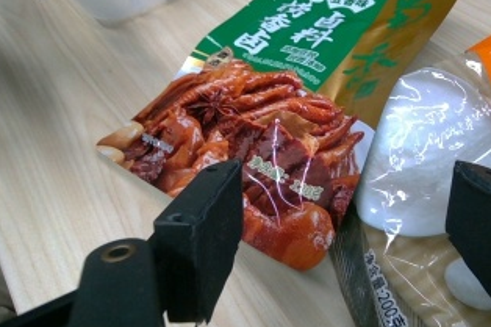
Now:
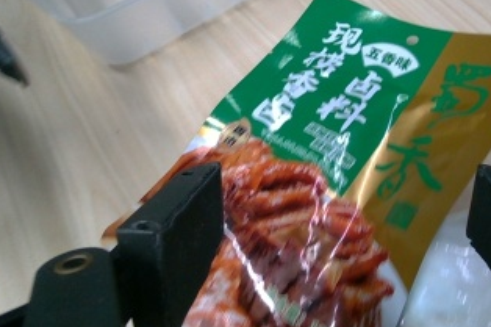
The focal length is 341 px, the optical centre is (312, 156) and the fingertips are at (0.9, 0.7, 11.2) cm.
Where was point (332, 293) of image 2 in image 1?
[311, 160]
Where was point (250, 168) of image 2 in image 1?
[234, 80]
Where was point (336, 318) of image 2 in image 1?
[317, 174]
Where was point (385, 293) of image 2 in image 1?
[356, 141]
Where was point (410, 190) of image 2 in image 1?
[372, 75]
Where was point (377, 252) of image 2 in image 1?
[348, 120]
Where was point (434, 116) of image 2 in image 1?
[389, 30]
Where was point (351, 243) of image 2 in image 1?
[325, 124]
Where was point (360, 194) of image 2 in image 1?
[331, 90]
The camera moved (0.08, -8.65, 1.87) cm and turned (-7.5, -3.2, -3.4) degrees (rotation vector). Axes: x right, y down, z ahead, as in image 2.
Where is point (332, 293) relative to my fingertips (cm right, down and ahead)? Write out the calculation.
Same point in image 1: (311, 160)
Lens distortion: small
With the camera's turn undone = (311, 160) rotated by (7.5, 3.2, 3.4) degrees = (331, 116)
Shift in y = 116 - 293 = -177 px
Pixels from centre = 116 - 156 = -40 px
Depth = (focal length × move down - pixels from centre × move ahead) / shift = (341 × (-8.65) - (-40) × 1.87) / (-177) = (-2949.65 - (-74.8)) / (-177) = -2874.85 / (-177) = 16.2 cm
Right of the camera = (x - centre x) × depth / focal length = (332 - 312) × 16.2 / 341 = 1.0 cm
Down from the camera = (y - centre y) × depth / focal length = (293 - 156) × 16.2 / 341 = 6.5 cm
From the fingertips = (right, down, depth) - fingertips = (1.0, 6.5, 16.2) - (0.9, 0.7, 11.2) = (0.1, 5.8, 5.0) cm
Is that point where the fingertips would close? no
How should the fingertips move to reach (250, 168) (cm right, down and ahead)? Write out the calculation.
Same point in image 1: (234, 80)
Lens distortion: small
With the camera's turn undone = (234, 80) rotated by (7.5, 3.2, 3.4) degrees = (257, 28)
Shift in y = 28 - 168 = -140 px
Pixels from centre = 28 - 156 = -128 px
Depth = (focal length × move down - pixels from centre × move ahead) / shift = (341 × (-8.65) - (-128) × 1.87) / (-140) = (-2949.65 - (-239.36)) / (-140) = -2710.29 / (-140) = 19.4 cm
Right of the camera = (x - centre x) × depth / focal length = (250 - 312) × 19.4 / 341 = -3.5 cm
Down from the camera = (y - centre y) × depth / focal length = (168 - 156) × 19.4 / 341 = 0.7 cm
From the fingertips = (right, down, depth) - fingertips = (-3.5, 0.7, 19.4) - (0.9, 0.7, 11.2) = (-4.4, 0.0, 8.2) cm
Is that point where the fingertips would close? no
